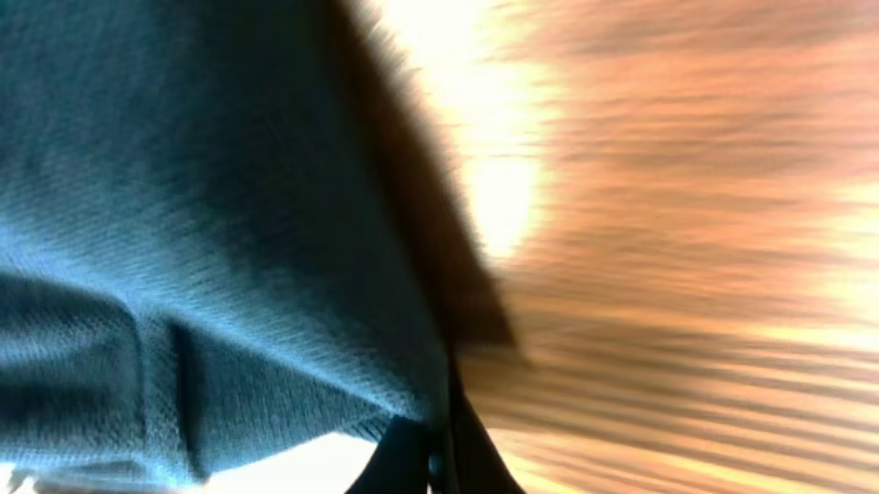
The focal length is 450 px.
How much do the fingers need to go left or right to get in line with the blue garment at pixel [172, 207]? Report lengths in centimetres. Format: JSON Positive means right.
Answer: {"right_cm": -4.2}
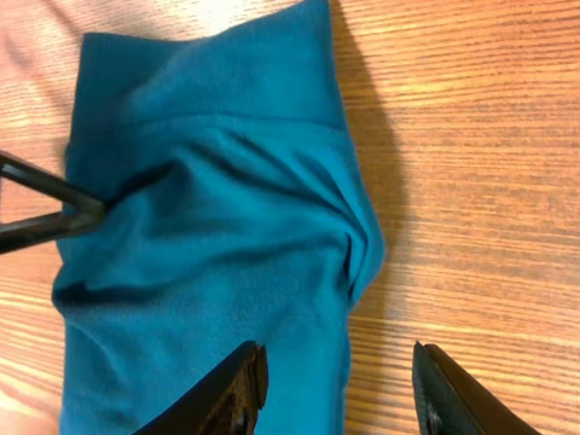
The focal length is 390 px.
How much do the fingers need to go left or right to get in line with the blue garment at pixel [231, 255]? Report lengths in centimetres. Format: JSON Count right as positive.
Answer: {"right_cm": -6.4}
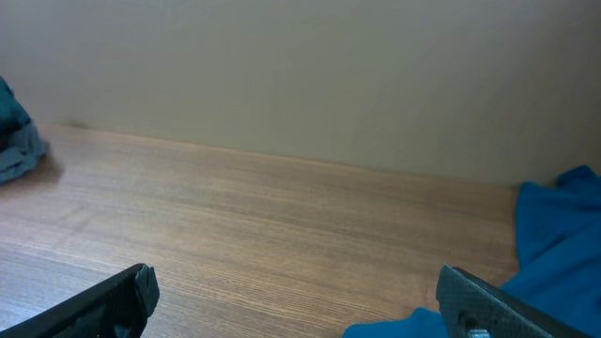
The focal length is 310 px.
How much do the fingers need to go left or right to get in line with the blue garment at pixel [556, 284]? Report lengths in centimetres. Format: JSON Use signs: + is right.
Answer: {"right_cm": 28.2}
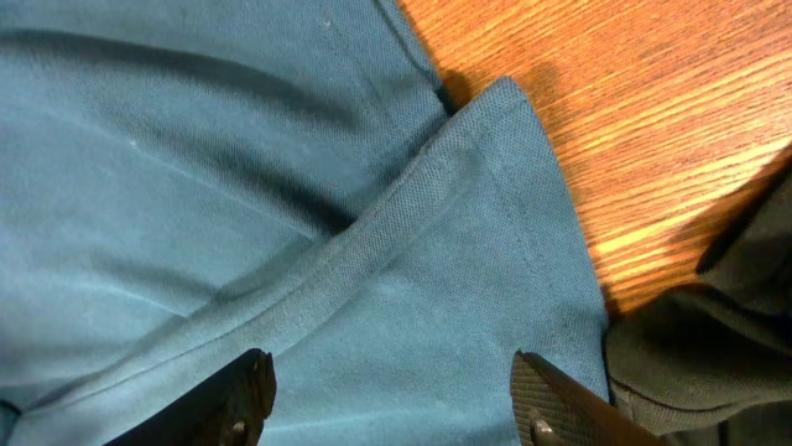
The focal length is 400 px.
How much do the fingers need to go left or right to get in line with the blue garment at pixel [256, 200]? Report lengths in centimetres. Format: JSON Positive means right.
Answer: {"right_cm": -6.4}
